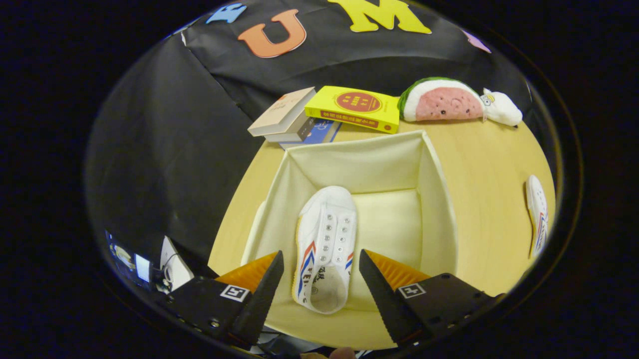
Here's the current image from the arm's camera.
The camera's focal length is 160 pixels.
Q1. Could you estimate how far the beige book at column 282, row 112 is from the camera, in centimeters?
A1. The camera is 45.1 centimeters from the beige book at column 282, row 112.

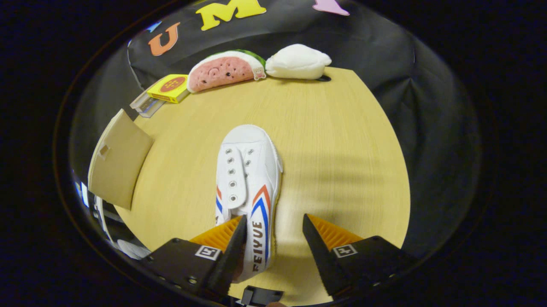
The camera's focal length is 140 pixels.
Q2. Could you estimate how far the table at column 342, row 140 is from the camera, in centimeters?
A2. The camera is 22.5 centimeters from the table at column 342, row 140.

